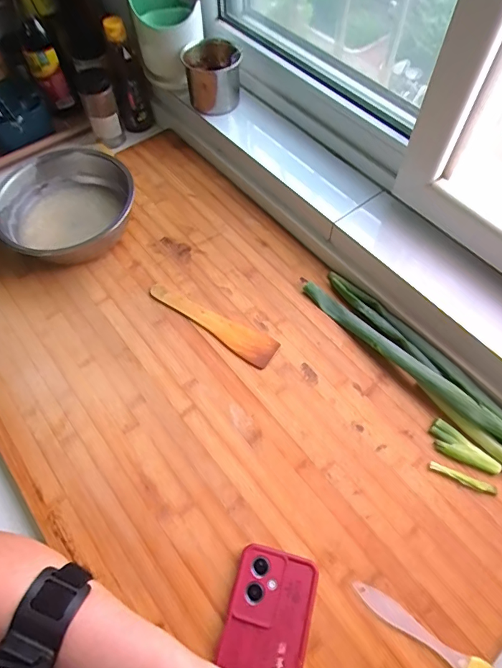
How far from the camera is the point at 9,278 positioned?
637 millimetres

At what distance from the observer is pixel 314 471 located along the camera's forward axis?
1.632 ft

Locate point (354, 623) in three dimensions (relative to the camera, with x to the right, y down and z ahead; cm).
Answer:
(10.0, 28.0, 42.3)

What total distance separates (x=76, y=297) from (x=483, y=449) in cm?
55.3

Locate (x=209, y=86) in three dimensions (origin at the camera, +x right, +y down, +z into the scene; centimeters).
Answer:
(-6.7, -39.9, 70.8)

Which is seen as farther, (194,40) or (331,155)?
(331,155)

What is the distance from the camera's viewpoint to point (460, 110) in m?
0.475

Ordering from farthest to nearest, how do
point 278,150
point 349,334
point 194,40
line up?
point 278,150, point 194,40, point 349,334

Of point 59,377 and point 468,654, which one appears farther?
point 59,377

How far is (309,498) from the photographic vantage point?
484 millimetres

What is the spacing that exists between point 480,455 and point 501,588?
0.131 m

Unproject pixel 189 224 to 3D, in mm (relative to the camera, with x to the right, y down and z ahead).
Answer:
(-95, -167, 671)

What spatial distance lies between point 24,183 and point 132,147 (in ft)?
0.678

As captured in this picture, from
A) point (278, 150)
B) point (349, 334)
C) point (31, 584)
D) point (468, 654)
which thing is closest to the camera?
point (31, 584)

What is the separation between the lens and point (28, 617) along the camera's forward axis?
0.920 ft

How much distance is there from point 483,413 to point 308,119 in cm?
61.1

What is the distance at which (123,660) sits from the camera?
0.883 ft

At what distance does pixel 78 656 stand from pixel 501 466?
451 millimetres

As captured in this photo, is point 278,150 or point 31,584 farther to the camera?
point 278,150

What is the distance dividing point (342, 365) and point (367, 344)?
0.159ft

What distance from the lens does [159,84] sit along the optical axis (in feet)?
2.405

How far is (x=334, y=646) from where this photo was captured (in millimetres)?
412

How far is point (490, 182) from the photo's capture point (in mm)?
566
